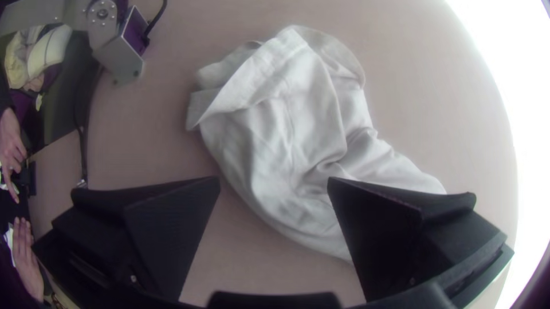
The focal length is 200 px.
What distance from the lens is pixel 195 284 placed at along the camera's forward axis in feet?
0.45

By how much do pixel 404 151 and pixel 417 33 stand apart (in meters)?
0.20

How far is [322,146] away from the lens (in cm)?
14.5

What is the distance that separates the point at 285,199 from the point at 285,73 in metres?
0.09

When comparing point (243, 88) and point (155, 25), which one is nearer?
point (243, 88)

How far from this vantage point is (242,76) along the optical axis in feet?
0.42

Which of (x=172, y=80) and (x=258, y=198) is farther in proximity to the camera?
(x=172, y=80)

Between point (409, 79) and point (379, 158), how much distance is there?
12.1 centimetres

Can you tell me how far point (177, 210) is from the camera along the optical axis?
6.3cm

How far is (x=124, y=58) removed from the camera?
177 mm

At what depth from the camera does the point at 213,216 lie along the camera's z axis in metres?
0.16

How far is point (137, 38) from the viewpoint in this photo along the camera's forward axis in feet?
0.62

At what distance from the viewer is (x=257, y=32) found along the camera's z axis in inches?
8.28

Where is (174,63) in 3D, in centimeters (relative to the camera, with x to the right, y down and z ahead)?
(-12.0, -8.1, 20.1)

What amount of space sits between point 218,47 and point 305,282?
0.858ft

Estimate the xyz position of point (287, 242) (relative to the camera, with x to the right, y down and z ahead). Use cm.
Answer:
(1.1, 9.6, 15.1)

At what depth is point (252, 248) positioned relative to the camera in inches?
5.89

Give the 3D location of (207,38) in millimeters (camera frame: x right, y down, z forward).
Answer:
(-82, -113, 210)

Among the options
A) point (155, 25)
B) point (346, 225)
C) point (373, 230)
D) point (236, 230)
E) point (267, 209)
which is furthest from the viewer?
point (155, 25)

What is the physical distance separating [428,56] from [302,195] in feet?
0.87

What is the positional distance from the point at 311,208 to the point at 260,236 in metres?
0.06

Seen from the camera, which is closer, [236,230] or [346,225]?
[346,225]

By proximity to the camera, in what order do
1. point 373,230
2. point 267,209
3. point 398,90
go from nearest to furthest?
point 373,230 < point 267,209 < point 398,90
